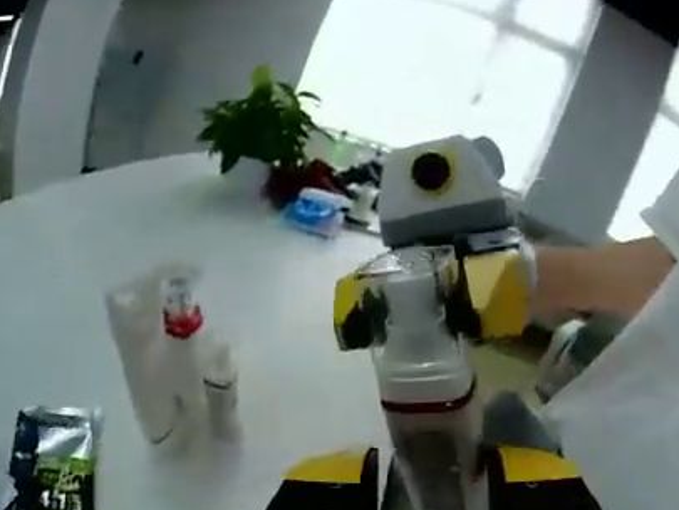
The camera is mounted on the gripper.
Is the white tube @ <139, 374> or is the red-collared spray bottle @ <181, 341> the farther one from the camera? The red-collared spray bottle.
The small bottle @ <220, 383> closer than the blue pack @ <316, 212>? Yes.
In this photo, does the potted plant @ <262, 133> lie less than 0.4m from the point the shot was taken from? No.
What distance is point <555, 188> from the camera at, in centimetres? Approx. 194.6cm.
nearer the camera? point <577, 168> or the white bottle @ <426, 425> The white bottle @ <426, 425>.
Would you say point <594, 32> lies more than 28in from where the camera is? Yes.
